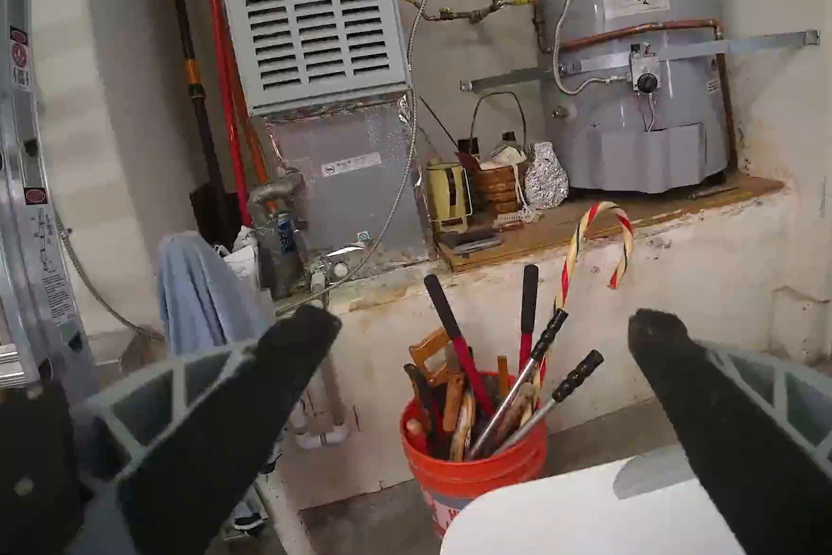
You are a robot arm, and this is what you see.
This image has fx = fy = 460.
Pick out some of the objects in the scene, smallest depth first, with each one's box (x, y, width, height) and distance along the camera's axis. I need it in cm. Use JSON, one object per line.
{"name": "blue towel", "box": [158, 232, 114, 124], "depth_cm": 70.0}
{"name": "orange bucket", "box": [400, 400, 147, 136], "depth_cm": 86.2}
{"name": "wooden stick", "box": [443, 372, 23, 62], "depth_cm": 101.3}
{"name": "wicker basket", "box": [470, 162, 59, 51], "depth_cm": 143.3}

